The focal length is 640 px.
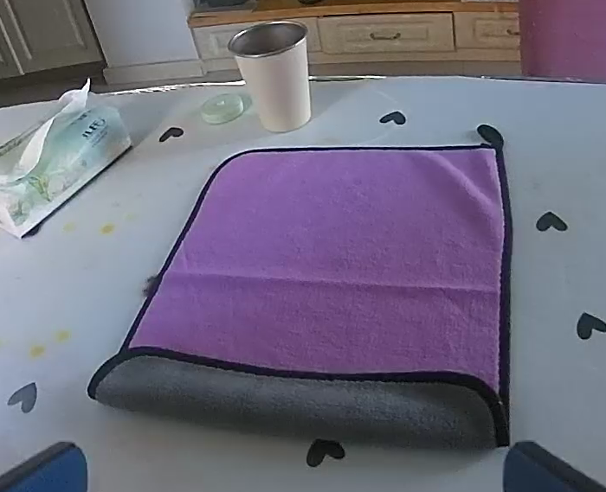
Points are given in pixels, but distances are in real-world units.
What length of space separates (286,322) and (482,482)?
0.643 feet

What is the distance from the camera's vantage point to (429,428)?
15.43 inches

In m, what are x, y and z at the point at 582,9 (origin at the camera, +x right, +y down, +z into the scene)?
(0.824, -0.715, 1.698)

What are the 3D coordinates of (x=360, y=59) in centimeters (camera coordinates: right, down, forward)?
(21.0, -68.7, 229.1)

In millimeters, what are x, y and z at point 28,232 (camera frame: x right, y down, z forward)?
(-297, -18, 655)

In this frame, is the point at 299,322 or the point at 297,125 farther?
the point at 297,125

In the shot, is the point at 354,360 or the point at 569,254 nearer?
the point at 354,360

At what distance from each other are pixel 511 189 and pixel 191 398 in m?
0.338

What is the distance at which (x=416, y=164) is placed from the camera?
0.611 meters

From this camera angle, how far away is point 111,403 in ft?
1.510

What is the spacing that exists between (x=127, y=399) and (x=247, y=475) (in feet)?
0.364

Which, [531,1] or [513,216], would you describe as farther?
[531,1]

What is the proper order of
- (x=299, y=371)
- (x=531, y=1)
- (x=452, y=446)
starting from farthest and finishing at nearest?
(x=531, y=1) → (x=299, y=371) → (x=452, y=446)

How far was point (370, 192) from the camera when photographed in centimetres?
59.3

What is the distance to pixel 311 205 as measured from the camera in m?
0.594

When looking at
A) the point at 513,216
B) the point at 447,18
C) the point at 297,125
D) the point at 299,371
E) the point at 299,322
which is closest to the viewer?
the point at 299,371

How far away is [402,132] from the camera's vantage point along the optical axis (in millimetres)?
663

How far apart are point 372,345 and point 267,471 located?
0.121 meters

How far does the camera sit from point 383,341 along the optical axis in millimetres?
465

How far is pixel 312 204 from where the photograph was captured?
59.4 centimetres

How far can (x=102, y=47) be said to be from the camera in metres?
2.535

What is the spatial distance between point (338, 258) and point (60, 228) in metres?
0.308

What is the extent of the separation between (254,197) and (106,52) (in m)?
2.217
